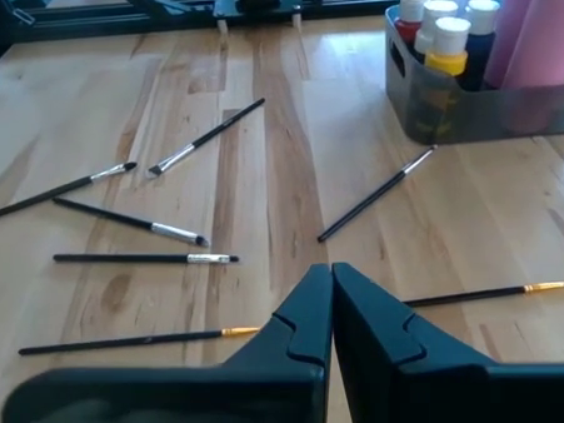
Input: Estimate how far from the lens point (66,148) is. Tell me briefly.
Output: About 41.1 cm.
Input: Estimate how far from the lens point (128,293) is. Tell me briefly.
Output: About 28.9 cm.
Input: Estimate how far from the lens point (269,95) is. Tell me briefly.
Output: About 45.4 cm.
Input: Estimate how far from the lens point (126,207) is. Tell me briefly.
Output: About 34.8 cm.
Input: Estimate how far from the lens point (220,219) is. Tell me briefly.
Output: About 33.1 cm.
